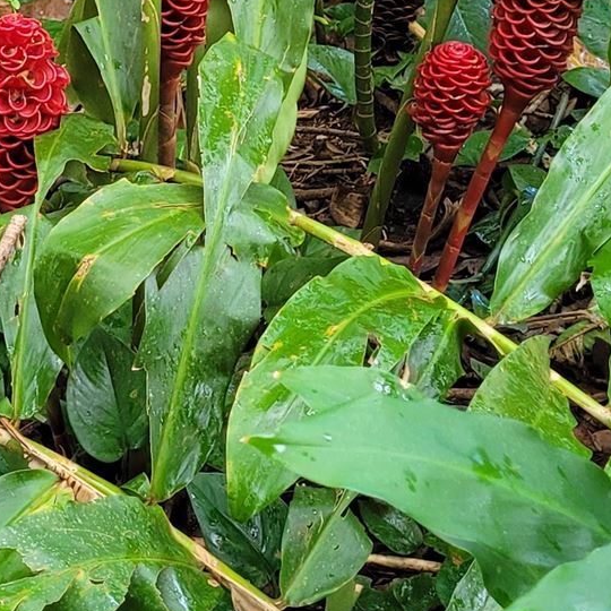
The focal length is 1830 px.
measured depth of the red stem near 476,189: 41.6 inches
